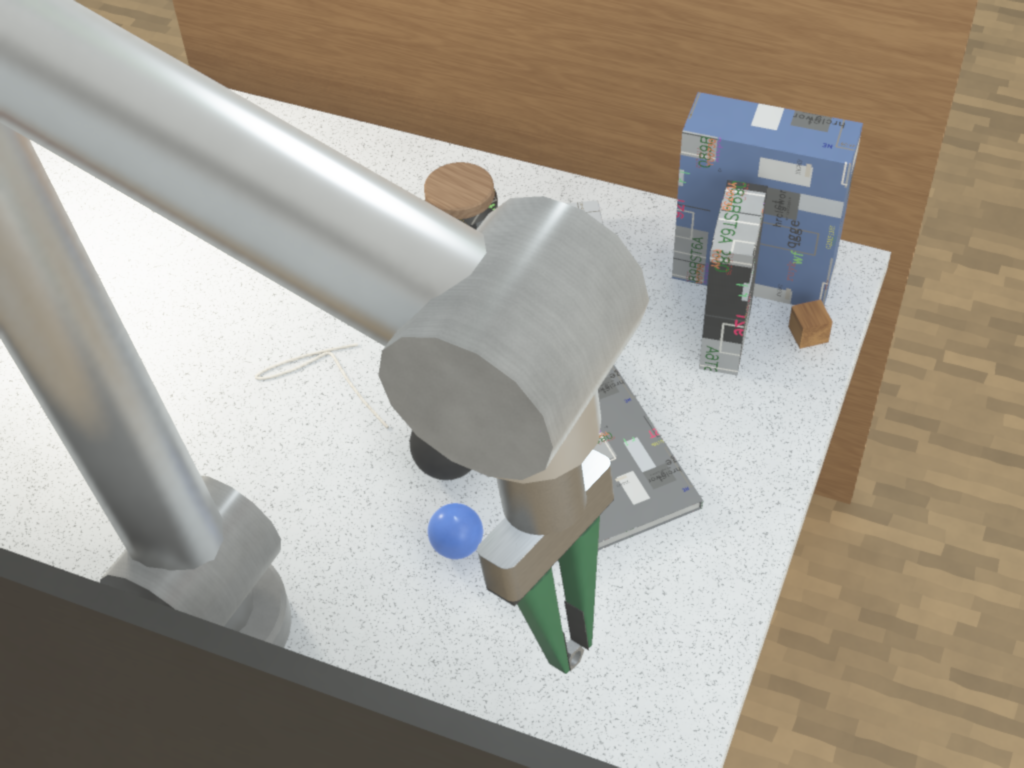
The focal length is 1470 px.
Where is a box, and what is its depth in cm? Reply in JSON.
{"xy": [732, 276], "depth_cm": 130.3}
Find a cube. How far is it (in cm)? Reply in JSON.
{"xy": [810, 324], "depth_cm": 140.2}
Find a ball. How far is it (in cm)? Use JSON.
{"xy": [455, 531], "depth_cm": 125.0}
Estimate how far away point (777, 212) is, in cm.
137.3
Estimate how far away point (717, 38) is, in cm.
174.6
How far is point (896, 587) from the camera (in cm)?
221.6
